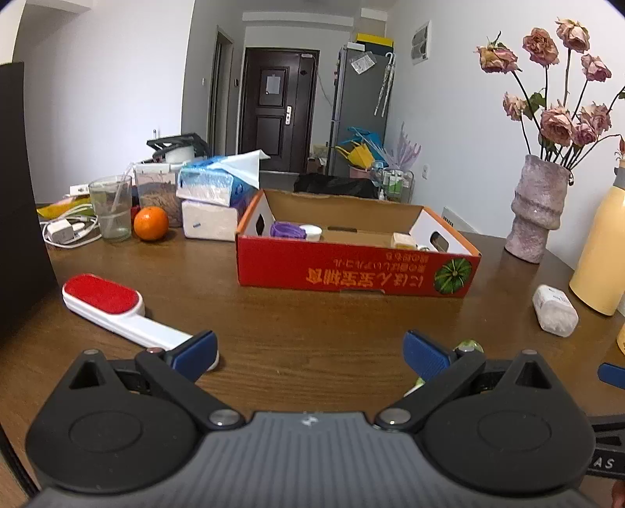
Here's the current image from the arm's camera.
What's the straight distance from the spot at (221, 52) over to the open red cardboard box at pixel (352, 270) in cm? About 424.4 centimeters.
What's the straight distance from the purple roll at pixel (287, 229) over to the red-faced lint brush at pixel (117, 309) in cm? About 28.0 centimeters.
What's the straight distance from the spot at (78, 135) over to the orange at pixel (151, 223) in cm? About 316.4 centimeters.
What's the straight distance from the spot at (448, 63) over to the spot at (91, 373) in cm? About 208.6 centimeters.
What's the straight distance from the spot at (258, 281) over to the spot at (370, 65) in cm? About 305.8 centimeters.
distance camera the purple roll at pixel (287, 229)
(Unit: cm) The camera is 45.9 centimeters from the purple roll at pixel (287, 229).
